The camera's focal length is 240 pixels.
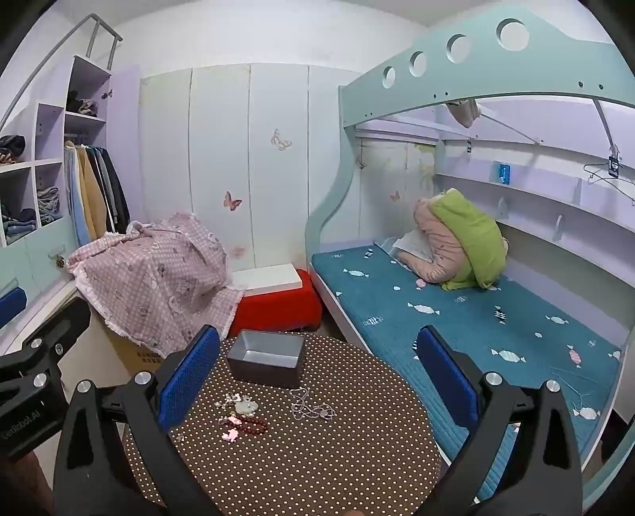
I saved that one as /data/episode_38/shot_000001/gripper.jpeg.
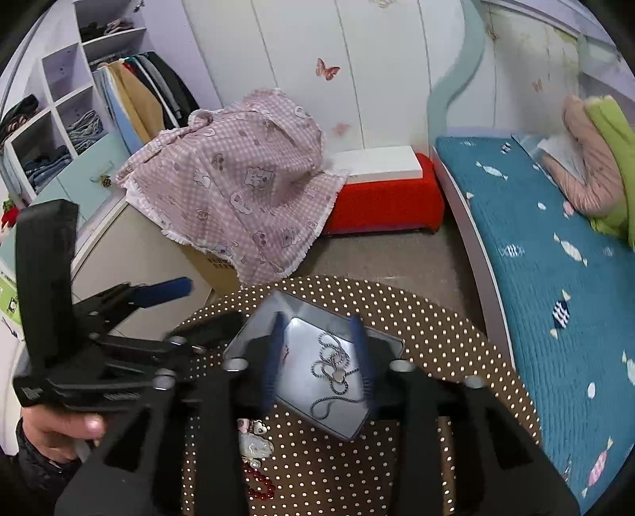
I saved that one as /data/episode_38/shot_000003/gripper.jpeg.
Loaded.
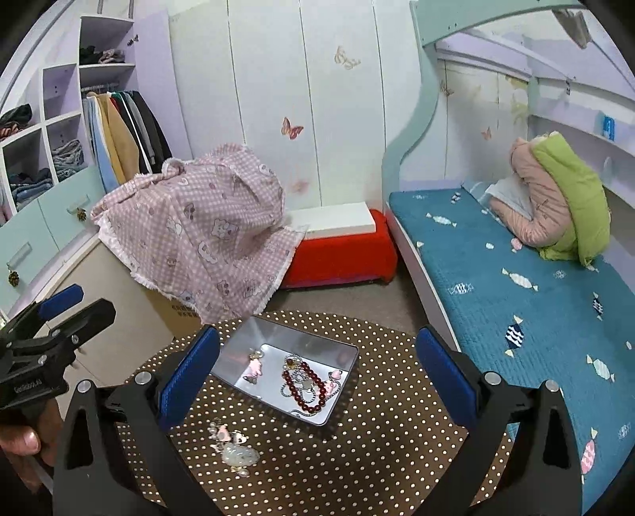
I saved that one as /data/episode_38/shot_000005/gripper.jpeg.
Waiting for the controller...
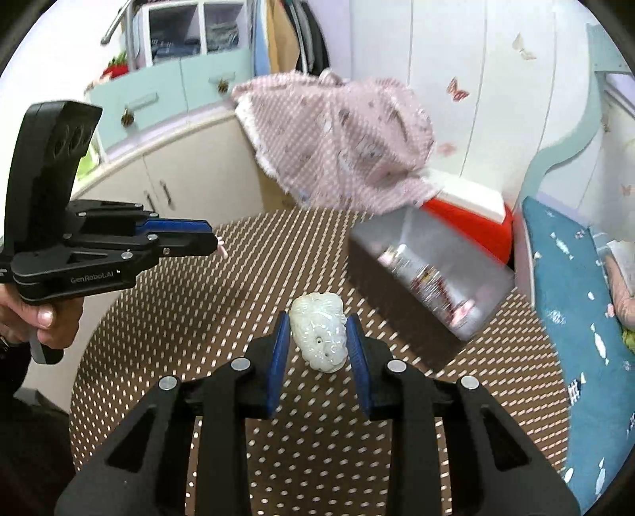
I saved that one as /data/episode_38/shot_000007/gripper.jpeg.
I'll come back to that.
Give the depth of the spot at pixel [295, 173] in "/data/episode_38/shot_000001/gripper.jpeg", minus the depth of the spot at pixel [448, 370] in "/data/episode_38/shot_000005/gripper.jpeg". 1.5m
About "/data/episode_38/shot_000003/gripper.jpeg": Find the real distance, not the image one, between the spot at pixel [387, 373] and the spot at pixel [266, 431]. 0.2m
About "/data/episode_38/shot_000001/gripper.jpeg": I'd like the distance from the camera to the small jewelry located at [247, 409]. 0.4m
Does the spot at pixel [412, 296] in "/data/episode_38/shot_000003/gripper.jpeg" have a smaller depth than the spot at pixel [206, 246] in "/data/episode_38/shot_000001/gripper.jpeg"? Yes
